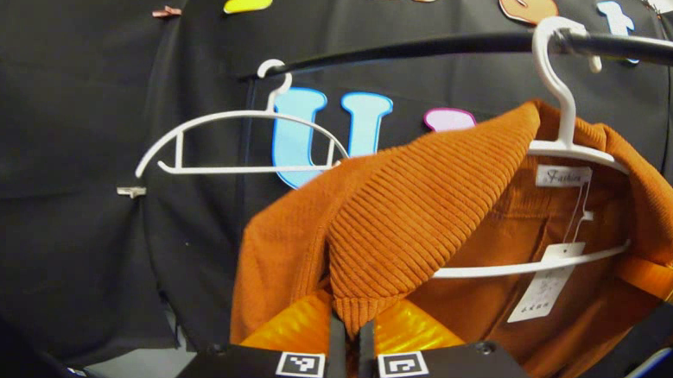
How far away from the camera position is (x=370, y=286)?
10.4cm

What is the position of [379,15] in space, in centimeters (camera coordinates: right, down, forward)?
(11.0, -51.1, 58.3)

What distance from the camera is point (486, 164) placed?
0.113m

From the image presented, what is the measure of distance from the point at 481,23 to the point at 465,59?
5.46 inches

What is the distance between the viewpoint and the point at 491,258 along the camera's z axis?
0.522 feet

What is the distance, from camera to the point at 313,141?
69.4 cm

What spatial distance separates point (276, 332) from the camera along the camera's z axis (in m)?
0.092

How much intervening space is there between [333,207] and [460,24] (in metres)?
0.711

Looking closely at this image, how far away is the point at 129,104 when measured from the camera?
69.8 cm

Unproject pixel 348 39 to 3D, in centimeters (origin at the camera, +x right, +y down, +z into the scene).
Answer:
(2.8, -43.6, 61.4)

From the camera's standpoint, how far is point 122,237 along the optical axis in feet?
2.377

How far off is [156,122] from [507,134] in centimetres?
100.7

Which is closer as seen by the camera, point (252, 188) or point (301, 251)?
point (301, 251)

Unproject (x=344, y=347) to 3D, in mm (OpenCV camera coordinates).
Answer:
(2, 65, 84)

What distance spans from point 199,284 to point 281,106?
2.513 ft

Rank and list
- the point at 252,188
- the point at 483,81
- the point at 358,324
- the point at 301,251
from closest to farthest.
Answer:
the point at 358,324
the point at 301,251
the point at 483,81
the point at 252,188

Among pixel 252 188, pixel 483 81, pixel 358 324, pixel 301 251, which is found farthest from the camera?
pixel 252 188

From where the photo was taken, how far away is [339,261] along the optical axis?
112mm

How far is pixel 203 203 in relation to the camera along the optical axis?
815 millimetres

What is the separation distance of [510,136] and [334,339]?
0.129m

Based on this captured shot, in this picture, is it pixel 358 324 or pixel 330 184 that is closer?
pixel 358 324

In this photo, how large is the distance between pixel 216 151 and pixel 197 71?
12.27 inches

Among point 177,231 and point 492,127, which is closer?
point 492,127
